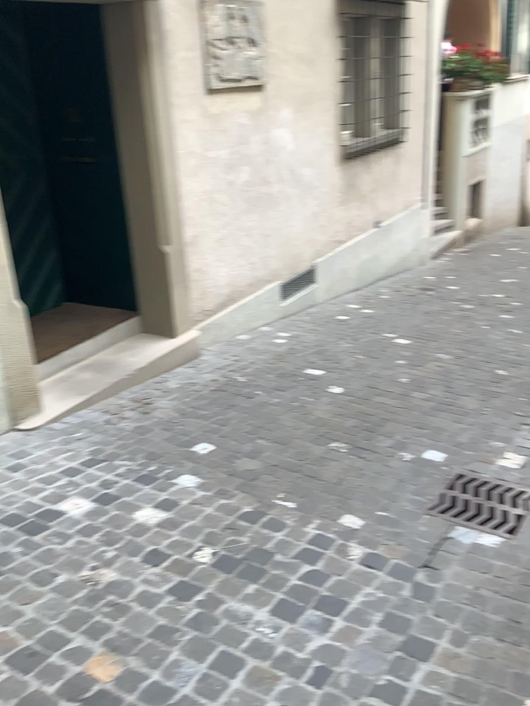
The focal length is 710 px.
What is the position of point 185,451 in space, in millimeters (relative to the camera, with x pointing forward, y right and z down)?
(3588, -396, 491)

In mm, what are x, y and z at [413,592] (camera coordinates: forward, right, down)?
(2537, 523, 840)

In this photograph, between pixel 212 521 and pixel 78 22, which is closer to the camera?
pixel 212 521

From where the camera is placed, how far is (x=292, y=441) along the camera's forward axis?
375 centimetres

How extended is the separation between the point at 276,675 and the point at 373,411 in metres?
2.23

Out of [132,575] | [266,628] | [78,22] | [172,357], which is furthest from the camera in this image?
[172,357]

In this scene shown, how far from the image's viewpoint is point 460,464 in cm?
356

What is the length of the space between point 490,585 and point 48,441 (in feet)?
7.28

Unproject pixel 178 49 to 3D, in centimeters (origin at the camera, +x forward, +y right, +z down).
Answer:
(468, -57, -203)

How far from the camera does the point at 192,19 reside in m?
4.80

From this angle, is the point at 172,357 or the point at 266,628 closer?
the point at 266,628

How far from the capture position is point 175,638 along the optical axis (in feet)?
7.39

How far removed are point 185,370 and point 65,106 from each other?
1.89 meters

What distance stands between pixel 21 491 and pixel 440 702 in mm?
1942

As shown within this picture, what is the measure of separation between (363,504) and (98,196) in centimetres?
277

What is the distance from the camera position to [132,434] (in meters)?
3.75

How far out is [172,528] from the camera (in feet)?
9.47

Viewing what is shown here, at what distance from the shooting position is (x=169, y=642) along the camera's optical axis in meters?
2.23

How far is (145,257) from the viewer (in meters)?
4.78

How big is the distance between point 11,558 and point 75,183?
2.86 metres

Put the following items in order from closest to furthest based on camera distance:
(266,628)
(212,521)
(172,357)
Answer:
(266,628) → (212,521) → (172,357)

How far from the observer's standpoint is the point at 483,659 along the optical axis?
7.22 ft
